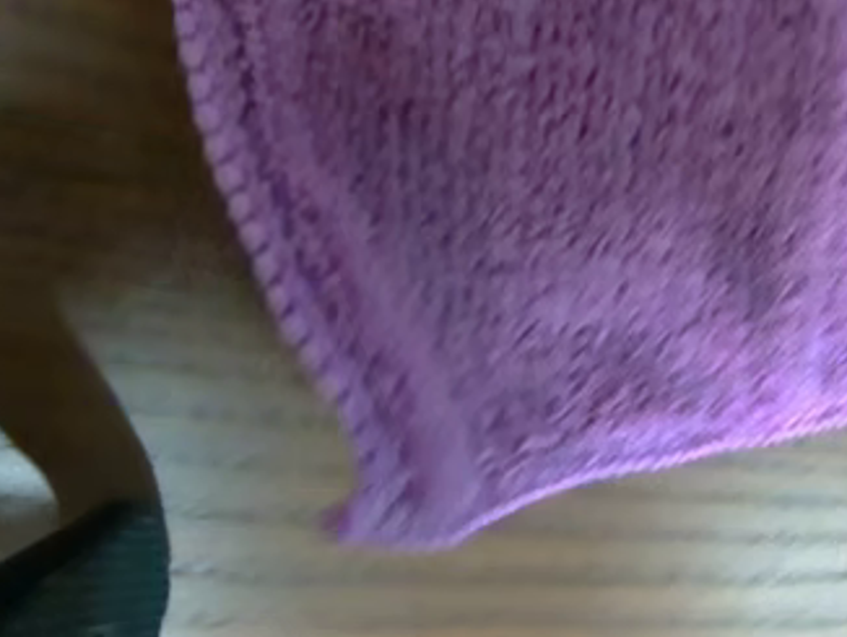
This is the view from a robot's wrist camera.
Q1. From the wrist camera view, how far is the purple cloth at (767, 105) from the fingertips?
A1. Approximately 7 centimetres

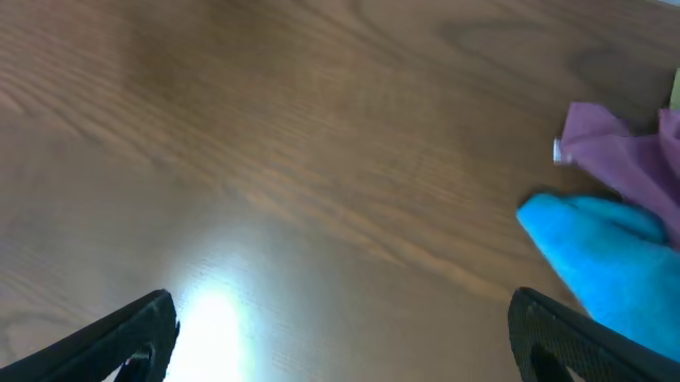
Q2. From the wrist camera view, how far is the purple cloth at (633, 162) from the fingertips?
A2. Approximately 35 centimetres

